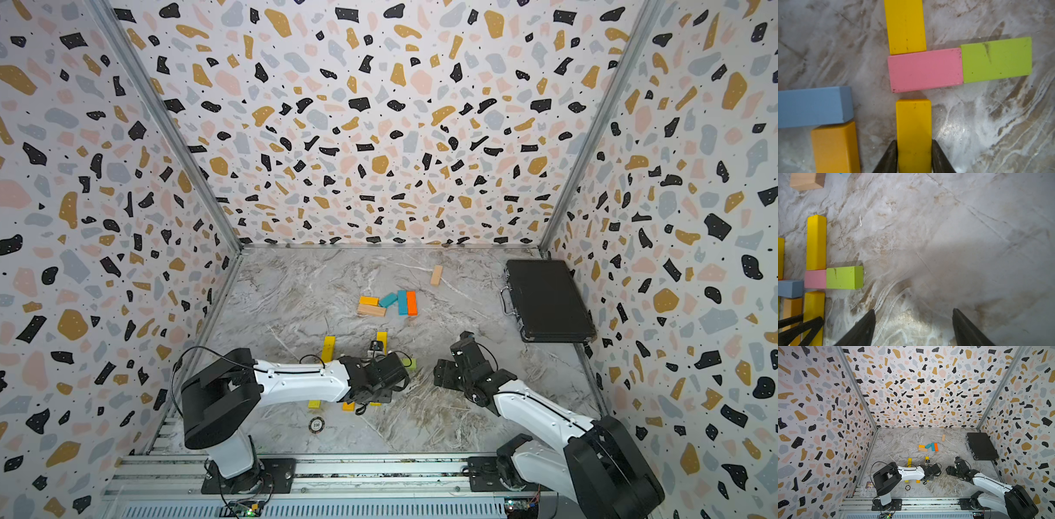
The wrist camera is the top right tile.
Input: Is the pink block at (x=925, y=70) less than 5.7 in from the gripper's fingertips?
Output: Yes.
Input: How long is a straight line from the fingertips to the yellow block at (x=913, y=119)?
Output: Around 31 mm.
